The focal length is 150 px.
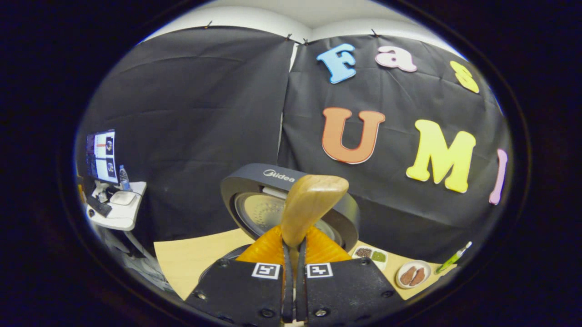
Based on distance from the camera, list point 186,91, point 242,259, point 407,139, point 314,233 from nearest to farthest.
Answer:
point 242,259 → point 314,233 → point 407,139 → point 186,91

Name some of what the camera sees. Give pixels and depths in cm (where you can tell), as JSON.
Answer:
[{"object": "cooker lid", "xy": [268, 182]}, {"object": "green bottle", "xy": [452, 261]}, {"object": "handle", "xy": [311, 204], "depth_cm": 8.6}]

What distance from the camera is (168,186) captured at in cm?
72.4

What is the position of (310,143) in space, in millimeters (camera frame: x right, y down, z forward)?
(100, -136, 734)

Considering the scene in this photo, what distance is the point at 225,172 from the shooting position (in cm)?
100.2

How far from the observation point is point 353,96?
1.923ft

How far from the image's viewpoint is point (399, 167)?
1.701 ft

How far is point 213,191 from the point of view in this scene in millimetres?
1002

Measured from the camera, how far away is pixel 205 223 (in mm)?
984

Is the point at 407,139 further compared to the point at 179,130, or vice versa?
the point at 179,130

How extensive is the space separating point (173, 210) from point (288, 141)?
3.323 ft

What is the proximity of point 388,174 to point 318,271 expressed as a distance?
65.3 centimetres

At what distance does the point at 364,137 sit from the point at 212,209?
1.19 meters

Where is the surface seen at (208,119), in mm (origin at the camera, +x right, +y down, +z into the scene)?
(-572, -377, 844)

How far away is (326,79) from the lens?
655 mm

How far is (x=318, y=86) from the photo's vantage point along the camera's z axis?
2.225ft

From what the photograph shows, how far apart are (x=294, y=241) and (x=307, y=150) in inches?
26.29

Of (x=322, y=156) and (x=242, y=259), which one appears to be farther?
(x=322, y=156)
